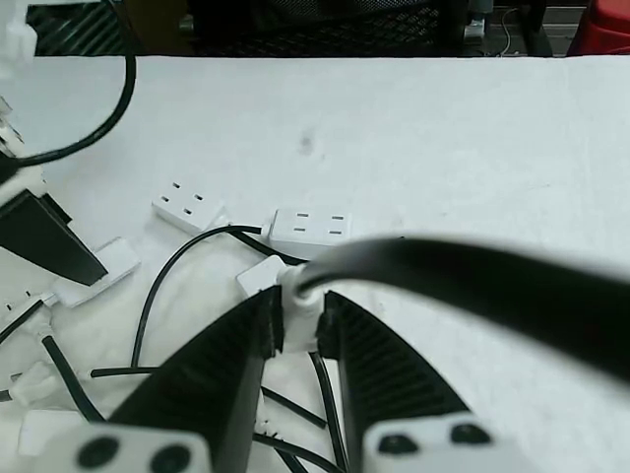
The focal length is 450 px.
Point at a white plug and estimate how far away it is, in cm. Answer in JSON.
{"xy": [305, 232], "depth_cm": 27.3}
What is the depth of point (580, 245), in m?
0.260
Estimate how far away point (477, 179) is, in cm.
30.2
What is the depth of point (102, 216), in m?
0.329
